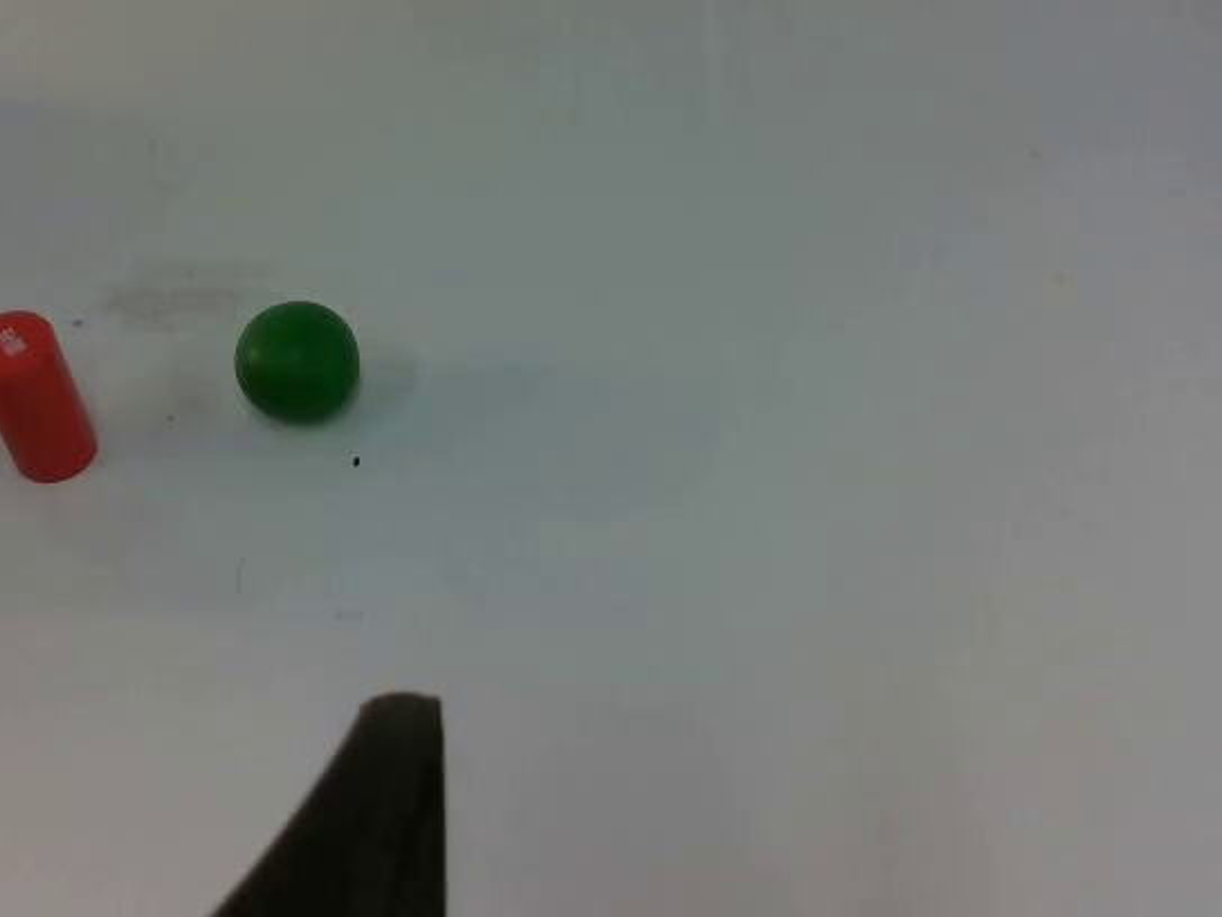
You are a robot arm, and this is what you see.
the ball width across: 4.4 cm
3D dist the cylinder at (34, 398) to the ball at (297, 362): 8.6 cm
